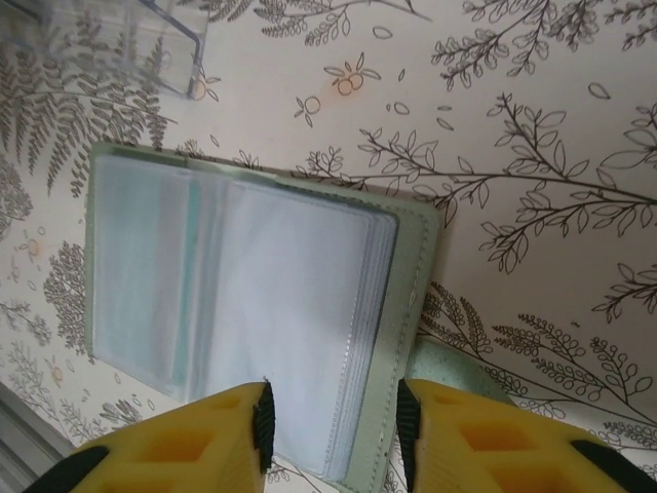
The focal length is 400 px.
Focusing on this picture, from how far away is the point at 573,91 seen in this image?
0.100 m

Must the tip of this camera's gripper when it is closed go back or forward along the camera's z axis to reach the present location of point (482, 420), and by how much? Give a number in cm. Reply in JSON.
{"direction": "back", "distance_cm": 2.2}

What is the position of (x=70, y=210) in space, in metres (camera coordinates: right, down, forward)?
(-0.132, -0.018, 0.200)

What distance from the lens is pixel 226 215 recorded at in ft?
0.479

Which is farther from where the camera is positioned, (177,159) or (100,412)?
(100,412)

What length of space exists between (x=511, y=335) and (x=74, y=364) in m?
0.219

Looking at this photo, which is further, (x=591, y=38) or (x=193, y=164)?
(x=193, y=164)

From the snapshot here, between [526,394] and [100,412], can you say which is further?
[100,412]

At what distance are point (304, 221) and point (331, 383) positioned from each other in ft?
0.183

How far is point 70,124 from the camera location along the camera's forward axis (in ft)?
0.630

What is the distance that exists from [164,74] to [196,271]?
0.081 meters

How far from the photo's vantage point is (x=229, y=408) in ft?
0.254

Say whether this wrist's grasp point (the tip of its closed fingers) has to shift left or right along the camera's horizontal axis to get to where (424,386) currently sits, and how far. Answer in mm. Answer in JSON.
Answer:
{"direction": "right", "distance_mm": 19}

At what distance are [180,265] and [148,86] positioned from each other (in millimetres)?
76

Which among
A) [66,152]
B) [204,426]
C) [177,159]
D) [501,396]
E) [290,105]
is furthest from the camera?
[66,152]

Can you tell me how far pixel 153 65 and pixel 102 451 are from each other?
15.1 cm

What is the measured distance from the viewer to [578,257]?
10.4 centimetres

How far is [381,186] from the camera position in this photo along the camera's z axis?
12.6cm

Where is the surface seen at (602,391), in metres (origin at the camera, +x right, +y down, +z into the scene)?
(0.072, 0.038, 0.105)

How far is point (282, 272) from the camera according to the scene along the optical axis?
0.140 meters

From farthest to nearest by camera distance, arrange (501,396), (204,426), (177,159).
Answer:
(177,159), (501,396), (204,426)

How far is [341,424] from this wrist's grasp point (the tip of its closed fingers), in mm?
50

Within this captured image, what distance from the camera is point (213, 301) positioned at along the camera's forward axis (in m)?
0.155

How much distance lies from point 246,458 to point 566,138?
104 mm

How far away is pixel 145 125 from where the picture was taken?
16.9 cm

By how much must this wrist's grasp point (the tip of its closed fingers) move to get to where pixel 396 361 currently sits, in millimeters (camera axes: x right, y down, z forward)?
(19, 0, 32)

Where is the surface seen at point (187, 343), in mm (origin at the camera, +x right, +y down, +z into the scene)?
(-58, 39, 162)
